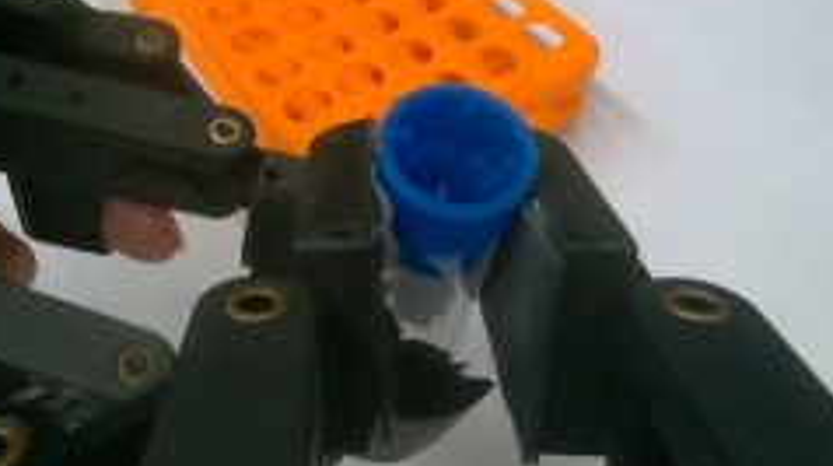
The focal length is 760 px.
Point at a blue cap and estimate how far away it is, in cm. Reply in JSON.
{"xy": [456, 145], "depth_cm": 9.9}
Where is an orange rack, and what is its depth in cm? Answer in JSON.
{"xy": [337, 5], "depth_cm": 31.4}
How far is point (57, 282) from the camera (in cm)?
29.6
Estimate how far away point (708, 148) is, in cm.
30.5
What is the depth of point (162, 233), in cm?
14.6
